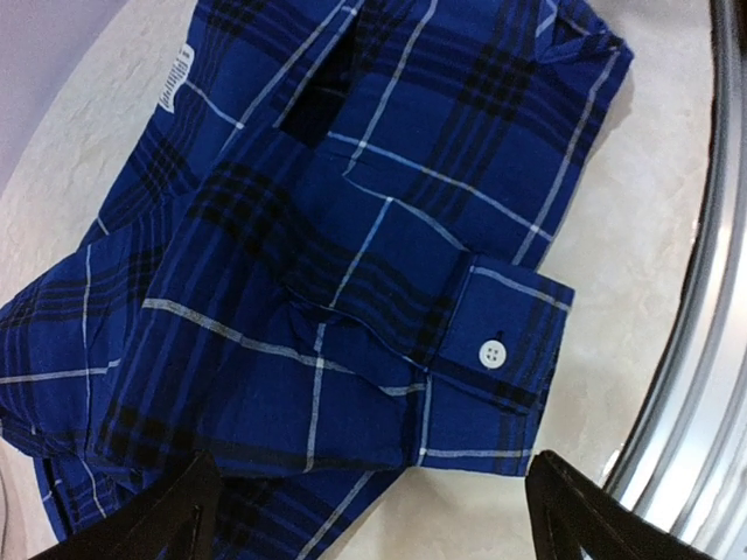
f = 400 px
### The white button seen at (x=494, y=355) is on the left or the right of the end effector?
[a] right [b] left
a

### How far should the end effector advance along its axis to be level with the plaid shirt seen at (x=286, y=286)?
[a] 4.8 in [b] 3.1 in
b

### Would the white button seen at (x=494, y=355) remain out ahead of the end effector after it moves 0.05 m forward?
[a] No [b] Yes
b

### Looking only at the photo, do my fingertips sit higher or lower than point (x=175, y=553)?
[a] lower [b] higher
b

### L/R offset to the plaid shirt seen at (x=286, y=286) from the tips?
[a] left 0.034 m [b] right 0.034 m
a

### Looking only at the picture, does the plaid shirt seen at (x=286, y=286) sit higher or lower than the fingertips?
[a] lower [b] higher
b

